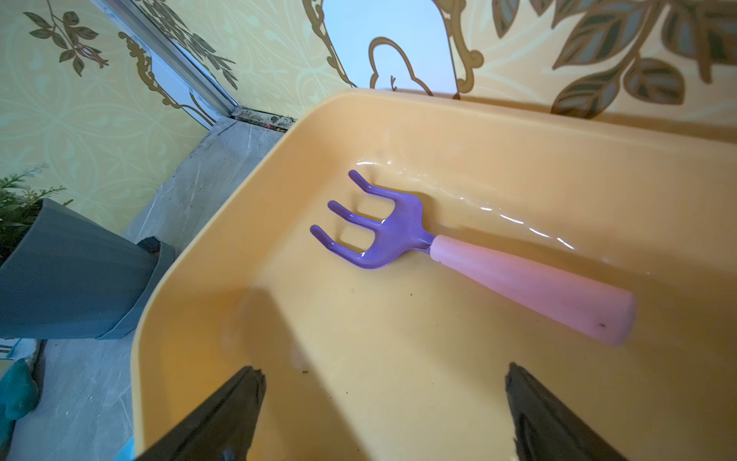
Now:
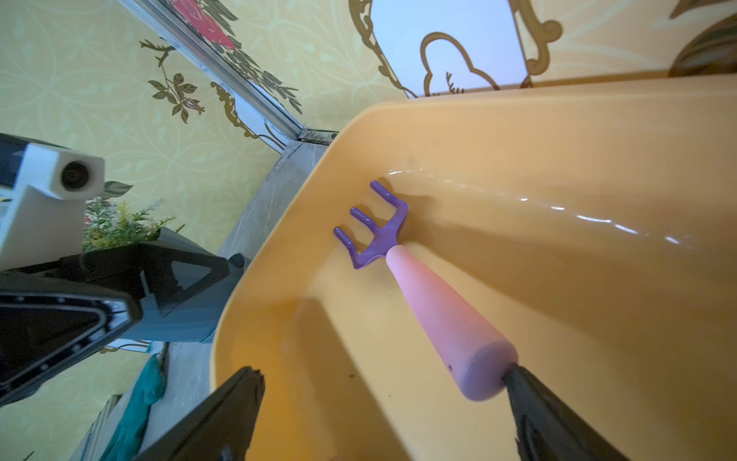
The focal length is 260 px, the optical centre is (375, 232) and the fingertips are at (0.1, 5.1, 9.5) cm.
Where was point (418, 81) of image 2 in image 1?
[365, 79]
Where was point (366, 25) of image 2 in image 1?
[317, 13]
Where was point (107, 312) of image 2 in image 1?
out of view
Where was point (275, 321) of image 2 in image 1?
[215, 312]
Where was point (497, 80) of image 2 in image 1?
[432, 91]
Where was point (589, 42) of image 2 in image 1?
[501, 74]
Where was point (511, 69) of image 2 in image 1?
[444, 84]
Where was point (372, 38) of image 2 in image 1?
[323, 28]
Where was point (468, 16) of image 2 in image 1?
[412, 30]
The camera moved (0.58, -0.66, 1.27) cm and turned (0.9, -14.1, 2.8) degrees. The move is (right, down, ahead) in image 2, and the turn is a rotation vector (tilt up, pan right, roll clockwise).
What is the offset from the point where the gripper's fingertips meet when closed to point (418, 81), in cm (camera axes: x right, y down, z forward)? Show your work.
Match in image 1: (365, 79)
Lens distortion: small
Without the rotation = (365, 79) rotated by (-0.9, 14.1, -2.8) degrees = (422, 81)
Parallax in x = 422 - 418 = 4 px, too small to triangulate
Depth by eye ≈ 24.8 cm
Right of the camera ≈ 4.1 cm
Down from the camera ≈ -13.4 cm
Offset = (right, down, depth) - fingertips = (4.1, -13.4, 24.8) - (0.1, 5.1, 9.5) = (4.0, -18.5, 15.3) cm
Would the fingertips close on that exact spot? no
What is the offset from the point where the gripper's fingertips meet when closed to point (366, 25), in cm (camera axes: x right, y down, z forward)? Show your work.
Match in image 1: (317, 13)
Lens distortion: small
Without the rotation = (317, 13) rotated by (-0.9, 14.1, -2.8) degrees = (372, 27)
Parallax in x = 372 - 366 = 6 px, too small to triangulate
Depth by eye ≈ 23.4 cm
Right of the camera ≈ -0.9 cm
Down from the camera ≈ -17.4 cm
Offset = (right, down, depth) - fingertips = (-0.9, -17.4, 23.4) - (0.1, 5.1, 9.5) = (-1.0, -22.5, 13.9) cm
Would the fingertips close on that exact spot? no
